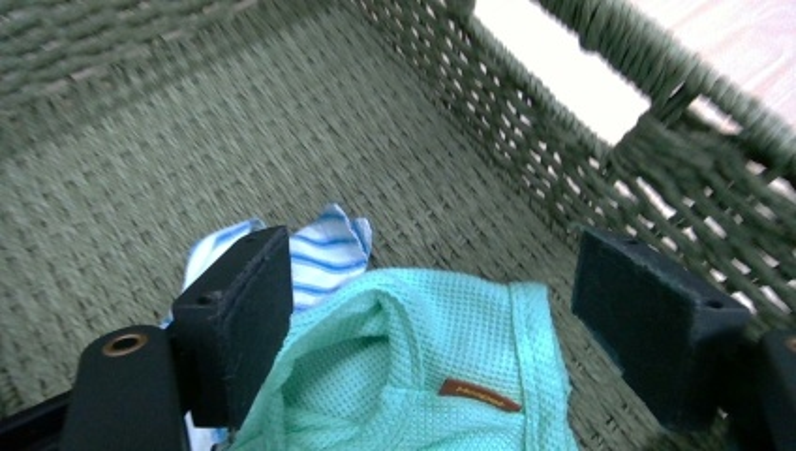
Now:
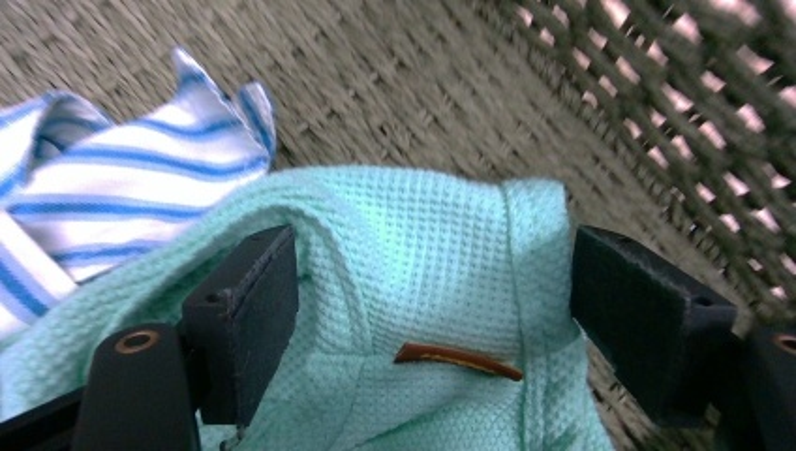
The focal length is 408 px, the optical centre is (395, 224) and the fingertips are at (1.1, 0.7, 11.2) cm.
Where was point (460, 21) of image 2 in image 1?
[485, 181]
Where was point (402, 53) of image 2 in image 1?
[447, 199]
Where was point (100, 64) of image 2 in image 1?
[262, 198]
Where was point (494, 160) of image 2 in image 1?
[506, 270]
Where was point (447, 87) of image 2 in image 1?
[476, 221]
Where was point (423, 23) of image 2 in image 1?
[462, 182]
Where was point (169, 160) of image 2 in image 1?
[310, 259]
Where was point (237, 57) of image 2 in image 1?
[344, 197]
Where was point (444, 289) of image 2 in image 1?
[472, 347]
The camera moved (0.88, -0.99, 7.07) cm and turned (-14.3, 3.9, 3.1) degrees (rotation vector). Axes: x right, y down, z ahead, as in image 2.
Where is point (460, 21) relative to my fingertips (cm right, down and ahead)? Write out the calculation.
Match in image 1: (485, 181)
Lens distortion: small
With the camera's turn undone = (485, 181) rotated by (14.3, -3.9, -3.1) degrees = (455, 70)
Disparity in y = 70 − 21 = 49 px
Pixels from centre = 70 − 224 = -154 px
Depth = (focal length × move down − pixels from centre × move ahead) ÷ disparity = (408 × (-0.99) − (-154) × 7.07) ÷ 49 = (-403.92 − (-1088.78)) ÷ 49 = 684.86 ÷ 49 = 14.0 cm
Right of the camera = (x − centre x) × depth ÷ focal length = (460 − 395) × 14.0 ÷ 408 = 2.2 cm
Down from the camera = (y − centre y) × depth ÷ focal length = (21 − 224) × 14.0 ÷ 408 = -7.0 cm
From the fingertips = (right, down, depth) − fingertips = (2.2, -7.0, 14.0) − (1.1, 0.7, 11.2) = (1.1, -7.7, 2.8) cm
Between the fingers? no
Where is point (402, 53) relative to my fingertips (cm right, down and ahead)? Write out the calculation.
Match in image 1: (447, 199)
Lens distortion: small
With the camera's turn undone = (447, 199) rotated by (14.3, -3.9, -3.1) degrees = (416, 91)
Disparity in y = 91 − 53 = 38 px
Pixels from centre = 91 − 224 = -133 px
Depth = (focal length × move down − pixels from centre × move ahead) ÷ disparity = (408 × (-0.99) − (-133) × 7.07) ÷ 38 = (-403.92 − (-940.31)) ÷ 38 = 536.39 ÷ 38 = 14.1 cm
Right of the camera = (x − centre x) × depth ÷ focal length = (402 − 395) × 14.1 ÷ 408 = 0.2 cm
Down from the camera = (y − centre y) × depth ÷ focal length = (53 − 224) × 14.1 ÷ 408 = -5.9 cm
From the fingertips = (right, down, depth) − fingertips = (0.2, -5.9, 14.1) − (1.1, 0.7, 11.2) = (-0.9, -6.6, 2.9) cm
Between the fingers? no
